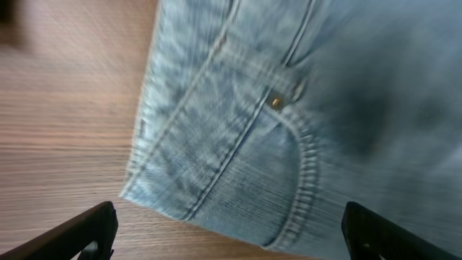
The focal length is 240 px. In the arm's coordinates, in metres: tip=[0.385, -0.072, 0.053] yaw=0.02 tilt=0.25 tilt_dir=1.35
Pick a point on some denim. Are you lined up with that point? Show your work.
Denim: pixel (250, 167)
Spot straight below the gripper: (224, 162)
Offset right in the picture ≈ 0.018 m
Offset up in the picture ≈ -0.004 m
Picture right, in the arm's axes = (cos(yaw), sin(yaw)) = (cos(0.02), sin(0.02)) = (1.000, 0.020)
Picture up, in the arm's axes = (-sin(yaw), cos(yaw)) = (-0.020, 1.000)
Move = offset right × picture right + offset up × picture up = 0.018 × (1.000, 0.020) + (-0.004) × (-0.020, 1.000) = (0.018, -0.004) m
Target = tip + move = (0.385, -0.072) + (0.018, -0.004) = (0.403, -0.076) m
Length of the move = √(0.018² + (-0.004)²) = 0.018 m
Lined up (within 0.02 m)? 0.018 < 0.02, so yes
